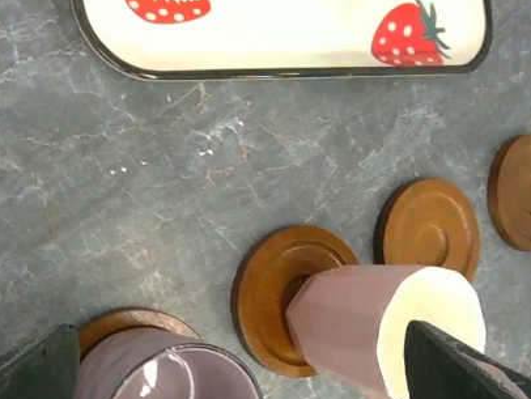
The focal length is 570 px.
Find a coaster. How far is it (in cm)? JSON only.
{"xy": [300, 250], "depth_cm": 40.4}
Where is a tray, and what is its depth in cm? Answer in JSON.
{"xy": [192, 12], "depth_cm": 36.6}
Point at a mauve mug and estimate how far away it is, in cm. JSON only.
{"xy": [353, 306], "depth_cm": 31.8}
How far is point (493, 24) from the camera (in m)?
0.506
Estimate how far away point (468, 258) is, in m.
0.485
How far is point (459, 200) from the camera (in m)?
0.474
